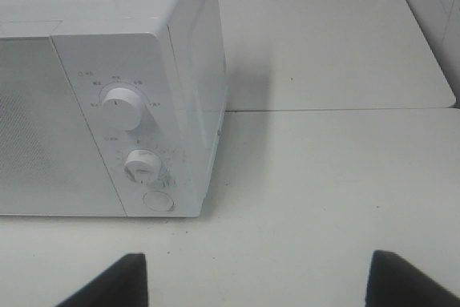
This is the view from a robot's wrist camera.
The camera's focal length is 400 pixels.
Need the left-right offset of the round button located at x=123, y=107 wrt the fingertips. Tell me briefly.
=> Looks like 115 mm left.
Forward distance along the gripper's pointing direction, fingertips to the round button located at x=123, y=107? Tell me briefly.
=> Approximately 264 mm.
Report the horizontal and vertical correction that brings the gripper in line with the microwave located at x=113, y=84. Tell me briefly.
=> Go 125 mm left and 20 mm up.
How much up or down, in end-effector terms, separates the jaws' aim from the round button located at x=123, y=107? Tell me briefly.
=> That's 1 mm up, gripper frame.
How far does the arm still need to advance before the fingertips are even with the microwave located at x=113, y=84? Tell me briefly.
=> The microwave located at x=113, y=84: 275 mm.
